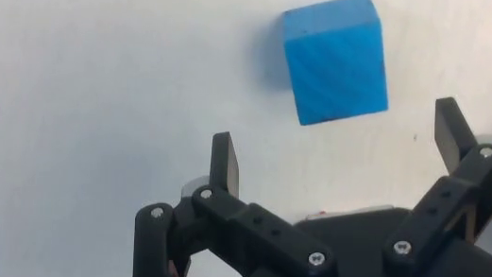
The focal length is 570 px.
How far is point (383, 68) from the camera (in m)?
0.296
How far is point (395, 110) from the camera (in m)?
0.366
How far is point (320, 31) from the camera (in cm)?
28.8
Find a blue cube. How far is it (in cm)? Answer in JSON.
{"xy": [332, 39], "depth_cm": 28.7}
